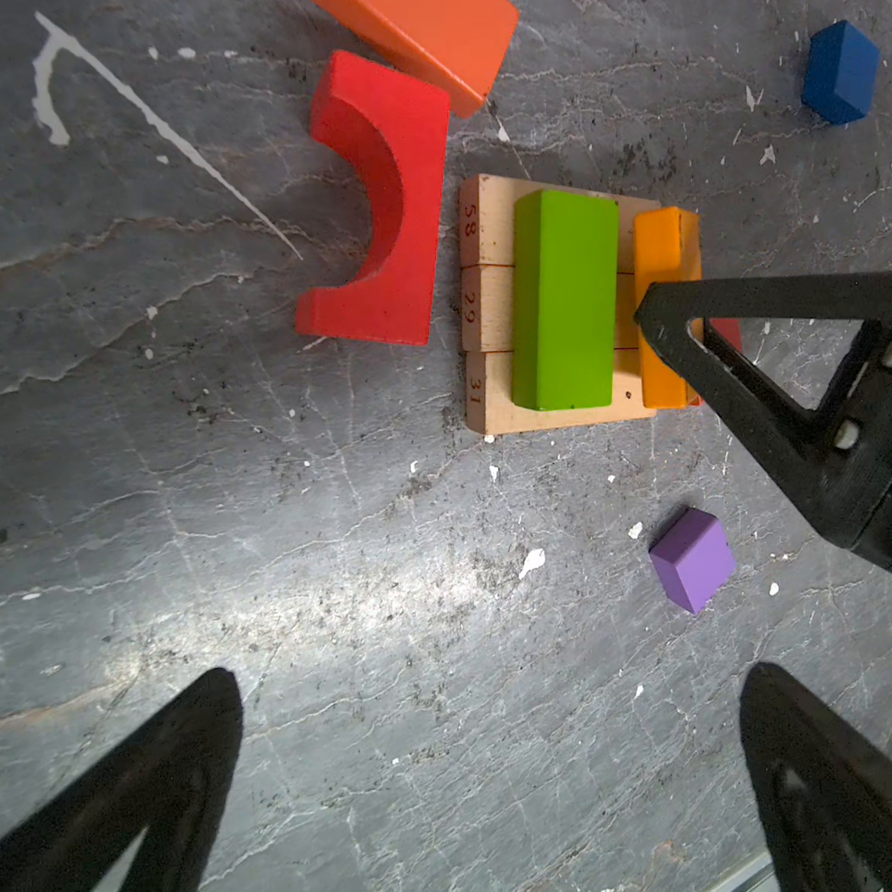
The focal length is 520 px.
In the camera image, is it false that the green bar isn't on the red-orange block seen at (419, 21)'s left?
A) yes
B) no
Answer: B
After mirroring the image left-to-right, would the red arch sit to the left or right of the blue cube seen at (840, 71)?
A) right
B) left
Answer: A
With pixel rows counted downward from the top edge, which has the larger row number, the blue cube seen at (840, 71) or the purple cube seen at (690, 556)?
A) the purple cube
B) the blue cube
Answer: A
On which side of the purple cube seen at (690, 556), left or right as the camera sees it, should a brace go so it doesn't tip when the gripper pulls it sideways?
A) left
B) right
Answer: A
Could the gripper sweep through the whole left half of the photo and hit the purple cube seen at (690, 556)?
A) yes
B) no
Answer: B
As a diptych made by cutting this image in two, which panel shows the blue cube seen at (840, 71), left or right?
A) left
B) right
Answer: B
